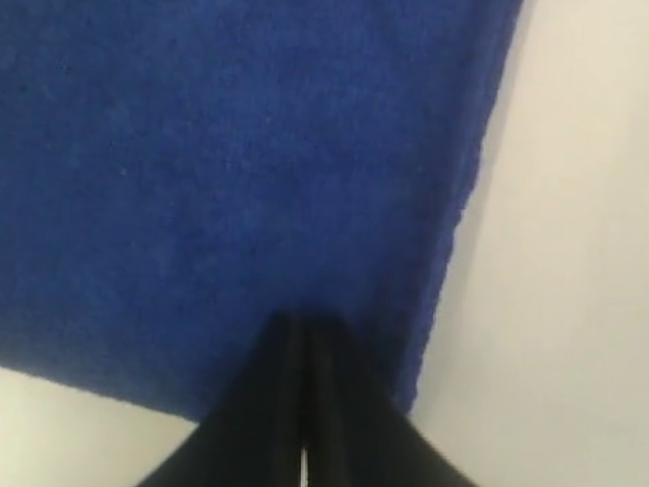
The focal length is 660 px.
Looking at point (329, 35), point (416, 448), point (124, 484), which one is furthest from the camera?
point (124, 484)

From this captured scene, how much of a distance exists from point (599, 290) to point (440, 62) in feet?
0.17

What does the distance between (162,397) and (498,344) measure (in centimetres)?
6.6

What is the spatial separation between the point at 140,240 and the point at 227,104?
0.03m

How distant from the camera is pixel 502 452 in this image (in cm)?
13.4

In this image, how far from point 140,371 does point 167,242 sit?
2.7 cm

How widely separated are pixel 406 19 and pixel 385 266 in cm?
4.5

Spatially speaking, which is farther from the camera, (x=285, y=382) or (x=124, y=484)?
(x=124, y=484)

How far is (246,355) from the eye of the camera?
0.422ft

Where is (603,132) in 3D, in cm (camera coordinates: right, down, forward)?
(5.0, -2.0, 12.1)

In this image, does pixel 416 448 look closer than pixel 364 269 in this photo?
Yes

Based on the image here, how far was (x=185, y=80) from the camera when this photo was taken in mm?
122

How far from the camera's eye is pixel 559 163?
123mm

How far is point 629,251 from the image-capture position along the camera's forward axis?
0.12 meters

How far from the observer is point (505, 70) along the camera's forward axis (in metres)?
0.12

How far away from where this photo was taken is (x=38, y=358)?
135 mm

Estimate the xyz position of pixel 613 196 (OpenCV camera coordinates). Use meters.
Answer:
(0.052, -0.009, 0.123)

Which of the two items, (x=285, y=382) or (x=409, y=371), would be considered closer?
(x=285, y=382)

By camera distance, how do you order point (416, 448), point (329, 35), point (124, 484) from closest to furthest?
point (416, 448) → point (329, 35) → point (124, 484)

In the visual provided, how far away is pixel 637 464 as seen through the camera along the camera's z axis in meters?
0.13

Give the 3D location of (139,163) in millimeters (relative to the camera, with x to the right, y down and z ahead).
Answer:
(-35, -15, 125)

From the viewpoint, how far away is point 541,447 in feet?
0.44

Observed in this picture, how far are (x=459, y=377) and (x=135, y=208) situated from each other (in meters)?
0.07
